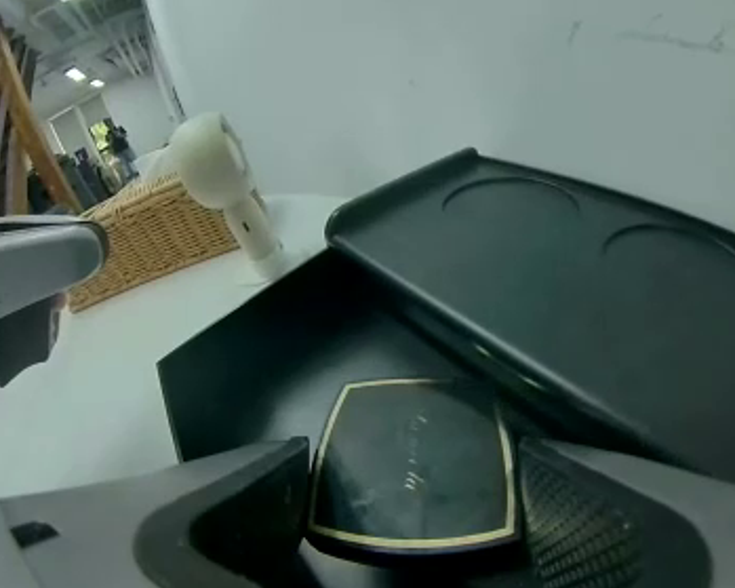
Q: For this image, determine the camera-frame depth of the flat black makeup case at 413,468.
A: About 8.6cm.
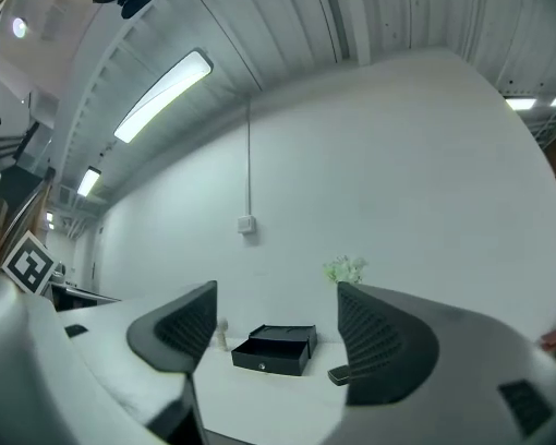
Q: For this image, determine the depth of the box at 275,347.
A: About 56.6cm.
